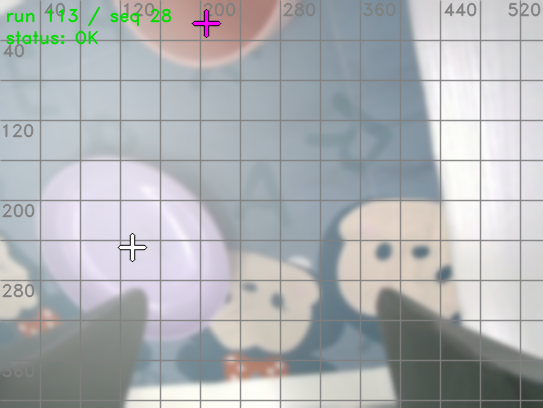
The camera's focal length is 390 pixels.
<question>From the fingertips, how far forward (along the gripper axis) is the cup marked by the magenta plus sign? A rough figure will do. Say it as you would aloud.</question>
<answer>eighteen centimetres</answer>
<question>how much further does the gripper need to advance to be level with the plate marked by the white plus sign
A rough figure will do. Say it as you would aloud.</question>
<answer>seventeen centimetres</answer>
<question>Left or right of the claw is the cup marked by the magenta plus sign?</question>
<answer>left</answer>
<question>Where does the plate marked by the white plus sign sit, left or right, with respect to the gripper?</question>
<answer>left</answer>
